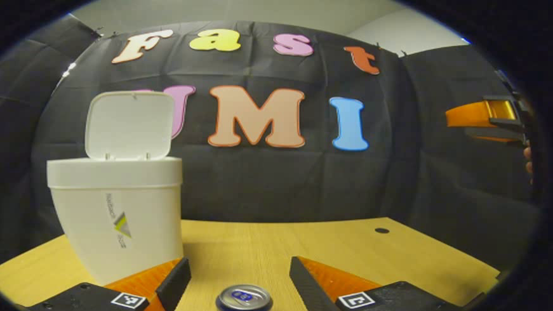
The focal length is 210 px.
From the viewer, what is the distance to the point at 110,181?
18.8 centimetres

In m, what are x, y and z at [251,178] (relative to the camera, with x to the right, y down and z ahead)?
(-0.088, 0.094, 0.709)

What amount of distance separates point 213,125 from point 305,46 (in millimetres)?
587

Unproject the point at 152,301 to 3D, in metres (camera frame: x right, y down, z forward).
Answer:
(-0.058, 0.080, 0.058)

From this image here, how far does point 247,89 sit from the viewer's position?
0.710 m

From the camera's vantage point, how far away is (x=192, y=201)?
67.1 cm

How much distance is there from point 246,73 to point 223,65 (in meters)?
0.100

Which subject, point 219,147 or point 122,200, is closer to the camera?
point 122,200

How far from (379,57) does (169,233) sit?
1.073m

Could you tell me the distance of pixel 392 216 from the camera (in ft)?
2.702

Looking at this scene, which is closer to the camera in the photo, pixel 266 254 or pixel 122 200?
pixel 122 200

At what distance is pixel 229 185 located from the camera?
693 millimetres

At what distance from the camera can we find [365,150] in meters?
0.740

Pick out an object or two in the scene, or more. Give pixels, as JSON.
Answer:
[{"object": "table", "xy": [407, 254]}]

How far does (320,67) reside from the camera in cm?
76.9

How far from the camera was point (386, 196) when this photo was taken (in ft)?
2.594

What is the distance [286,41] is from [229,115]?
0.488 meters

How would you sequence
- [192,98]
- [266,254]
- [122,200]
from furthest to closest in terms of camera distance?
1. [192,98]
2. [266,254]
3. [122,200]
